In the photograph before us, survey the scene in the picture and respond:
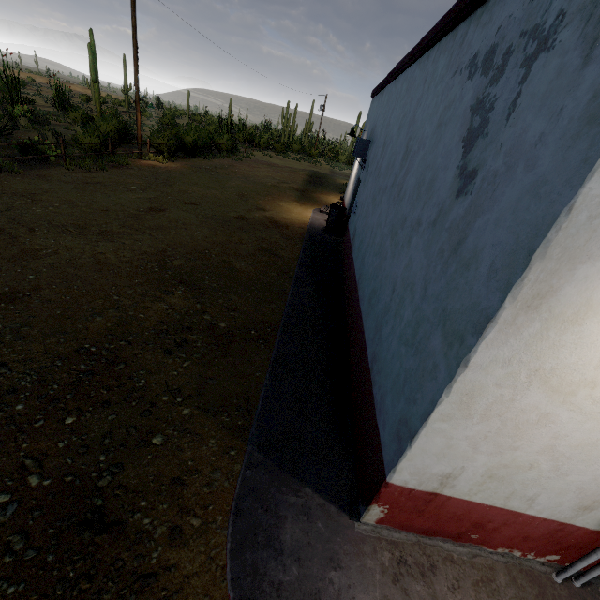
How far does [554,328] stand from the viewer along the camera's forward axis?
5.91ft

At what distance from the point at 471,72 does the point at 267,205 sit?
10.7 meters

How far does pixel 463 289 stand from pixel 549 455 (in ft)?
4.87

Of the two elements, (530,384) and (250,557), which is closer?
(530,384)

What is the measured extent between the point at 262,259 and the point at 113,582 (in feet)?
22.1

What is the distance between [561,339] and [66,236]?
28.5 ft

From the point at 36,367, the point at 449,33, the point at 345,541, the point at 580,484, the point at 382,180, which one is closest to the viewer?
the point at 580,484

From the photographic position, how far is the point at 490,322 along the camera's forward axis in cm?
184

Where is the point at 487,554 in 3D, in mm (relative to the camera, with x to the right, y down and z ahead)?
(1945, 2633, 3104)

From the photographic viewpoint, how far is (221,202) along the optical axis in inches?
473

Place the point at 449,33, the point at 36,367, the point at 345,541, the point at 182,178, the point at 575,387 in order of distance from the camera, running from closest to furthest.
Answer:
1. the point at 575,387
2. the point at 345,541
3. the point at 36,367
4. the point at 449,33
5. the point at 182,178

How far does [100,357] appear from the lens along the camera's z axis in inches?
165

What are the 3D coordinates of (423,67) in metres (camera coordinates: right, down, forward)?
(2.09, -3.92, 5.07)

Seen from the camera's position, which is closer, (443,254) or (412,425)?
(412,425)

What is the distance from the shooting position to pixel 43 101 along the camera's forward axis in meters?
44.2

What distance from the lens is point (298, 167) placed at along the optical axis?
1117 inches

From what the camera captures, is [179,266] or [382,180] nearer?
[382,180]

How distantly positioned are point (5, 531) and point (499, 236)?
4.39 meters

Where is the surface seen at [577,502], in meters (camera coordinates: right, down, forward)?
(2.39, 1.75, 2.59)

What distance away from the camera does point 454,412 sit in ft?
7.25

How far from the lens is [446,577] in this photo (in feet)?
9.37

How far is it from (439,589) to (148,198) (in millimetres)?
11913

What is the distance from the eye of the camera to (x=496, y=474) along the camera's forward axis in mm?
2512
